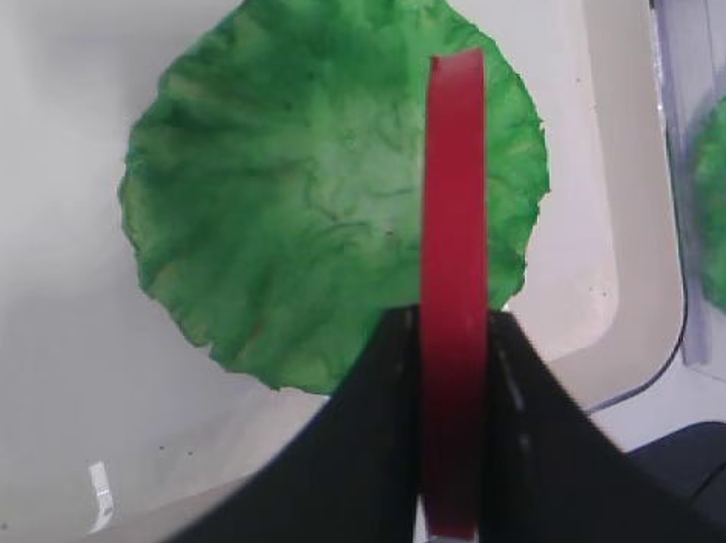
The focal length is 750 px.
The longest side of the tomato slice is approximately 0.070 m.
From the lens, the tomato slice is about 0.096 m away.
